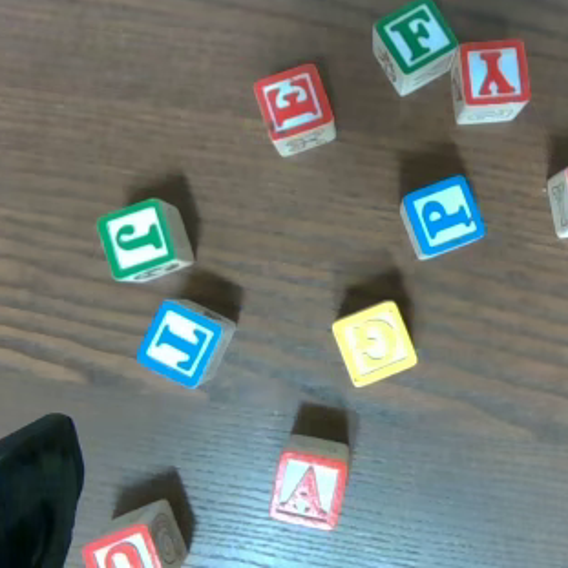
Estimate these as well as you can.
Query: Measuring horizontal pixel position from the image's left edge, is the green-lettered cube located at (143, 229) farther from that edge than the red-lettered cube located at (289, 92)?
Result: no
Query: Sliding the green-lettered cube located at (143, 229) straight sideways in the image until it meets the red-lettered cube located at (289, 92), which direction would it travel: right or left?
Result: right
